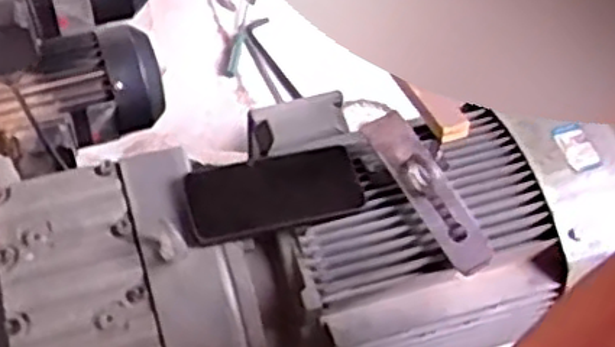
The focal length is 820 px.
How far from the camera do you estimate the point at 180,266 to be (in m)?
0.711

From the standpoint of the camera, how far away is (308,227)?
29.73 inches

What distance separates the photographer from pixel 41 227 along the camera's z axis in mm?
724

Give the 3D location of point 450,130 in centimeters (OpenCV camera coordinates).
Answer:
(14.1, -4.2, 80.9)

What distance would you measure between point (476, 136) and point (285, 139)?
21.0 centimetres

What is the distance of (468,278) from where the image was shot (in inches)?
30.44

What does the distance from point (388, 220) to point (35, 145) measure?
1.183 feet

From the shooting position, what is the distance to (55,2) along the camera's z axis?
69.5 cm

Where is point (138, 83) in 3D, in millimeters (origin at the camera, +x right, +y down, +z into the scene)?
(-180, -96, 863)

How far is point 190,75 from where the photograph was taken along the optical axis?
118.6cm

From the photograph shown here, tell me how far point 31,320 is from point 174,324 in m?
0.121

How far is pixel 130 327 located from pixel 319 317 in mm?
172

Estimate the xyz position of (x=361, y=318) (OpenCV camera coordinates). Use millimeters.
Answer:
(50, 135, 756)

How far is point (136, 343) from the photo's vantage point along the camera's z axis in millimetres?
679

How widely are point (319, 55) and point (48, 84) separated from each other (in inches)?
19.23

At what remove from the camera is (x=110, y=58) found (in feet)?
2.816

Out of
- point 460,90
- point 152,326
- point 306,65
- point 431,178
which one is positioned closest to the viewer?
point 152,326

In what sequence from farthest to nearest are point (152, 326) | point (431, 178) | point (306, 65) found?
point (306, 65), point (431, 178), point (152, 326)

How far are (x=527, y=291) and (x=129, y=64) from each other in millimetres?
468

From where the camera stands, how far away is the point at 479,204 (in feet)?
2.550

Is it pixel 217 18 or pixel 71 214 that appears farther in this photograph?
pixel 217 18

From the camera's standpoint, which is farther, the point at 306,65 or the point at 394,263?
the point at 306,65

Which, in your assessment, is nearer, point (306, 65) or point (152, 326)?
point (152, 326)
